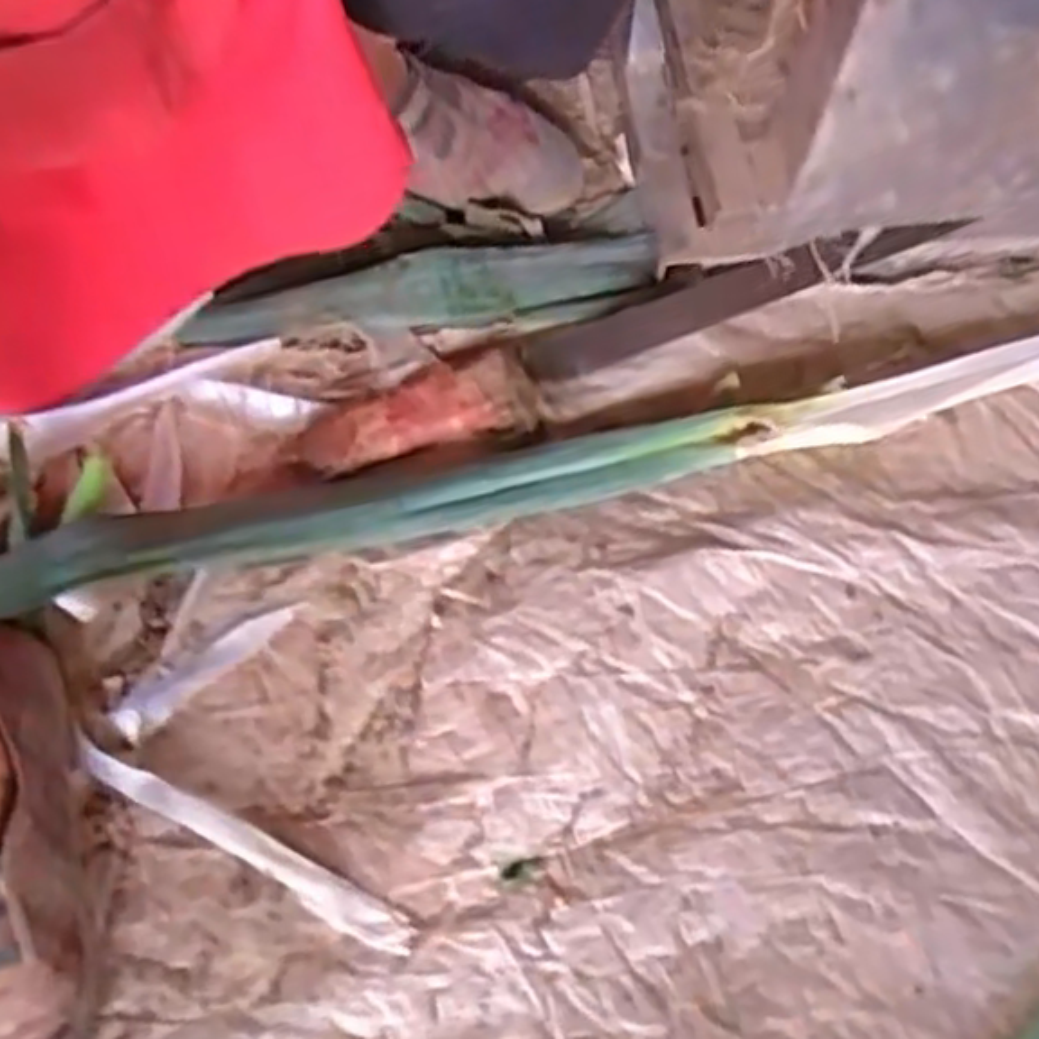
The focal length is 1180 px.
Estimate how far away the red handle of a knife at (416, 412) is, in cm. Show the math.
Opposite edges: (294, 441), (534, 384)
True size parallel to the image plane: about 13.5 cm
Apparent size = sqrt((534 - 294)^2 + (441 - 384)^2) = 247 px
Depth = focal length * true size / apparent size = 1180 * 13.5 / 247 = 64.5 cm
